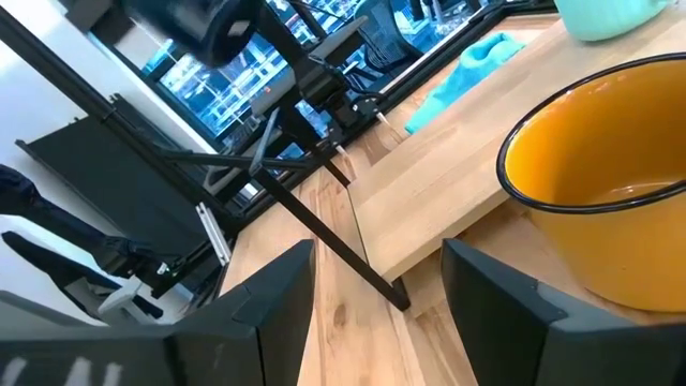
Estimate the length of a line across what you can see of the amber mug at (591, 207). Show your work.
Actual size ≈ 12.8 cm
Opposite edges: (591, 75), (591, 291)
Apparent size = 291 - 75 = 216 px
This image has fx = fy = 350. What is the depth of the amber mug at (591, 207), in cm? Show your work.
Depth = focal length · actual size / apparent size = 350 · 12.8 / 216 = 20.7 cm
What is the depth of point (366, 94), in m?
0.752
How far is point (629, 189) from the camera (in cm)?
23.0
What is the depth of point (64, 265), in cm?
235.0
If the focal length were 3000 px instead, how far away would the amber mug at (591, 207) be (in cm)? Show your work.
Depth = focal length · actual size / apparent size = 3000 · 12.8 / 216 = 177.8 cm
